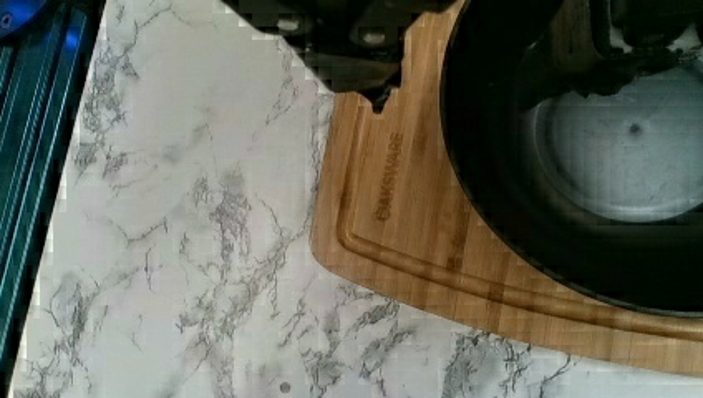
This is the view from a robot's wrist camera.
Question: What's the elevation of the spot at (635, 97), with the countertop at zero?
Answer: 16 millimetres

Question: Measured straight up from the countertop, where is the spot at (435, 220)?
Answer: 18 millimetres

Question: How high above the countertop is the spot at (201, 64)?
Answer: 0 millimetres

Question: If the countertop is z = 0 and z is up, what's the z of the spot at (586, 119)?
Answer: 18 millimetres

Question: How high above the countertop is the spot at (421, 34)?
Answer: 16 millimetres

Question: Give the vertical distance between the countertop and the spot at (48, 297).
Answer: 0 millimetres

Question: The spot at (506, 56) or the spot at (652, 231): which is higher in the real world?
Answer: the spot at (506, 56)

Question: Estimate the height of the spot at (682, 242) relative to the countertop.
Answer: 21 millimetres

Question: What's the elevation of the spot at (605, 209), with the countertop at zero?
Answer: 18 millimetres

